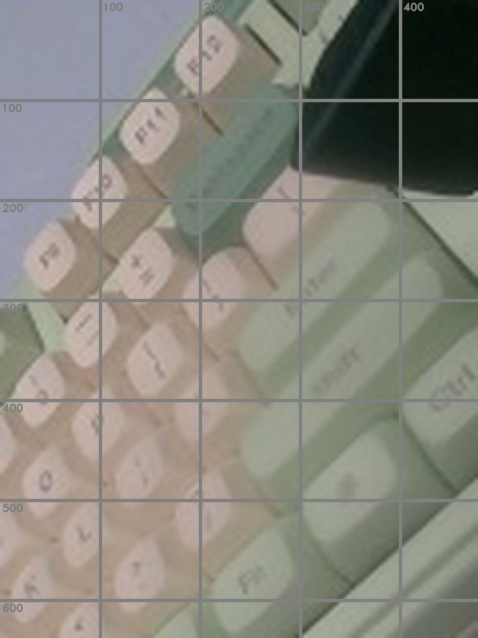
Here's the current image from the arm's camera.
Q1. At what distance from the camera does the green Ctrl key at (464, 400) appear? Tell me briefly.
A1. It's roughly 129 mm from the lens.

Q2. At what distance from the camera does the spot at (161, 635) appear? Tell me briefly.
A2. The depth is 152 mm.

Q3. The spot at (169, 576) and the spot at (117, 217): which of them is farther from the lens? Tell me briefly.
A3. Farther: the spot at (117, 217)

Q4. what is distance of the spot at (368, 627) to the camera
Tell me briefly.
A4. The camera is 133 mm from the spot at (368, 627).

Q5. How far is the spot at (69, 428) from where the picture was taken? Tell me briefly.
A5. The depth is 199 mm.

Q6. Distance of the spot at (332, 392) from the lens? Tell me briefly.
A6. Looks like 146 mm.

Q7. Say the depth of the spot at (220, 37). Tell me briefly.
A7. 198 mm, roughly.

